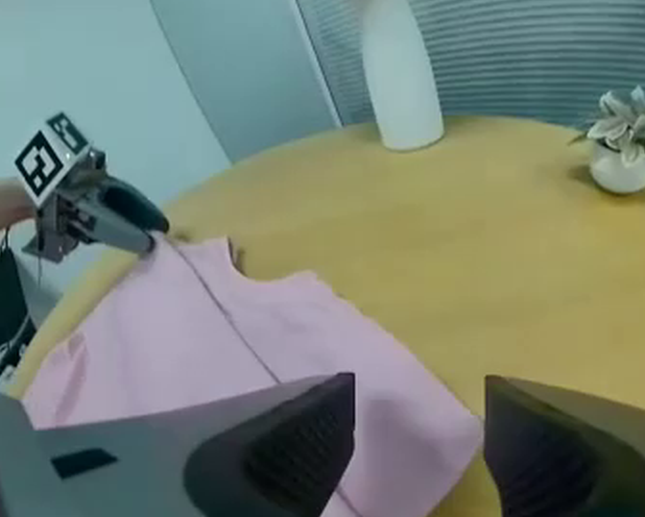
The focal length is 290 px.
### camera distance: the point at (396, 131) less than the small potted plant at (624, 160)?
no

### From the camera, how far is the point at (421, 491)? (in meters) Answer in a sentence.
In this image, the depth of the point at (421, 491) is roughly 0.108 meters.

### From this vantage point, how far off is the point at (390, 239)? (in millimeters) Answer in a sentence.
Seen from the camera, the point at (390, 239) lies at a depth of 245 millimeters.

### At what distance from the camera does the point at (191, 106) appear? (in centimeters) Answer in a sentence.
From where the picture was taken, the point at (191, 106) is about 169.0 centimeters away.

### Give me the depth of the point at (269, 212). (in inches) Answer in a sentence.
The distance from the camera to the point at (269, 212) is 15.2 inches.

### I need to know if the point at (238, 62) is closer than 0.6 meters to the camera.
no

